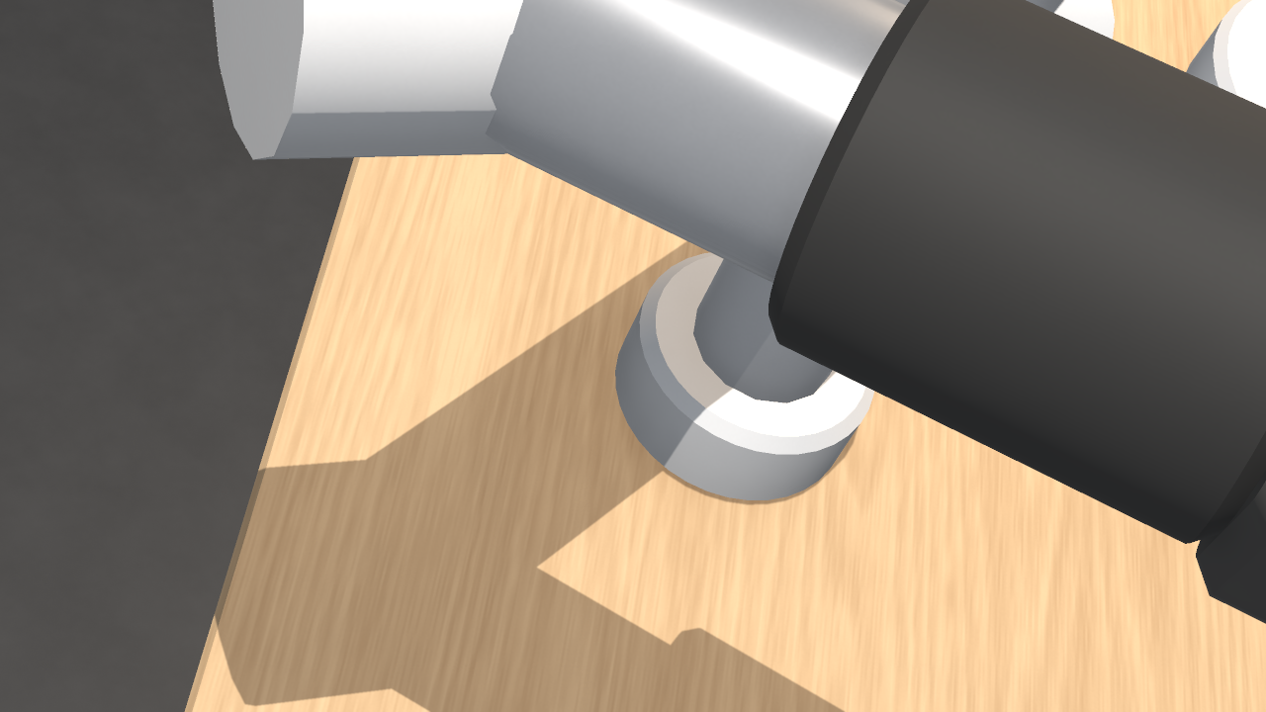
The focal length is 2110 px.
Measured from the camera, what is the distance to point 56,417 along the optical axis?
5.376ft

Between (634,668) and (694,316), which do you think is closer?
(634,668)

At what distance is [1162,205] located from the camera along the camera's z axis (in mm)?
286

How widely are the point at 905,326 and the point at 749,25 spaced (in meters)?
0.050

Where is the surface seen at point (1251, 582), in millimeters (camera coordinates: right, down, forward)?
(89, 33, 303)

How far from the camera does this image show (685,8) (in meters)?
0.307

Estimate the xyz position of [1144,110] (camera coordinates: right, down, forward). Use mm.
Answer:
(71, -34, 293)

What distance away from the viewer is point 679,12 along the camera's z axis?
1.005ft

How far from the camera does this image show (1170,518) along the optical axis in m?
0.302

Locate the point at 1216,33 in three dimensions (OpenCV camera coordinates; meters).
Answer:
(0.234, -0.129, 0.844)

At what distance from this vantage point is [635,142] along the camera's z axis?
0.311m

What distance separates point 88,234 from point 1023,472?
1196 mm

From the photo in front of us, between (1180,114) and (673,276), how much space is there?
38.6 cm

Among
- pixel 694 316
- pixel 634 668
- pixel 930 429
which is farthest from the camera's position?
pixel 930 429

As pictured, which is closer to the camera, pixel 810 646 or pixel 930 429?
pixel 810 646

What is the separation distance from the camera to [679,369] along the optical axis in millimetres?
653

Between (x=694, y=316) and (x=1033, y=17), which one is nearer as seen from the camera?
(x=1033, y=17)

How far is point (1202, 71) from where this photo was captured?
2.754 feet

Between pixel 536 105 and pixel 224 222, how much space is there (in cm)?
152.4

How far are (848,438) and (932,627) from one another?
0.215 ft

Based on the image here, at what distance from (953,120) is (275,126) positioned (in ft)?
0.333

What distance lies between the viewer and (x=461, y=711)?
23.65 inches

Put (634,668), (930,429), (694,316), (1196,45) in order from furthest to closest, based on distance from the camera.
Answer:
(1196,45)
(930,429)
(694,316)
(634,668)
